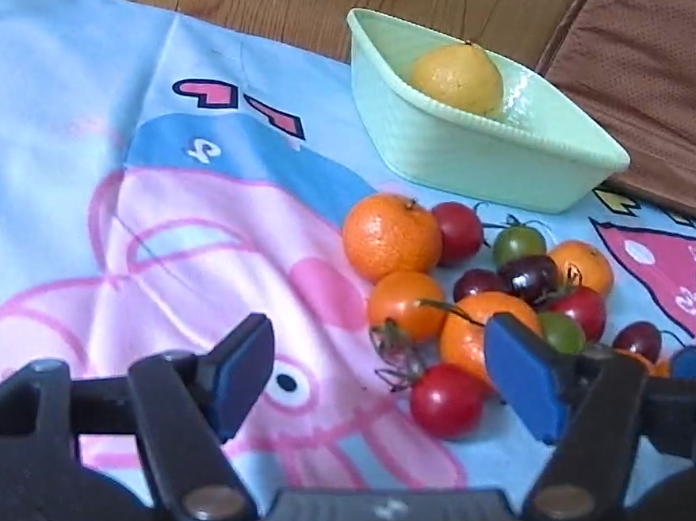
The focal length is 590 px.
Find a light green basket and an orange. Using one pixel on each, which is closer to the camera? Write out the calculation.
Light green basket: pixel (540, 157), depth ≈ 32.1 cm
Orange: pixel (390, 232), depth ≈ 23.0 cm
Depths: 23.0 < 32.1
Closer to the camera: orange
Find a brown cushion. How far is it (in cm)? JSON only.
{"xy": [667, 50], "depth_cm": 54.7}
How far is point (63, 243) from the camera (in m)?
0.186
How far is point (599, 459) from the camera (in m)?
0.068
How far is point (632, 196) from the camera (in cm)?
46.1
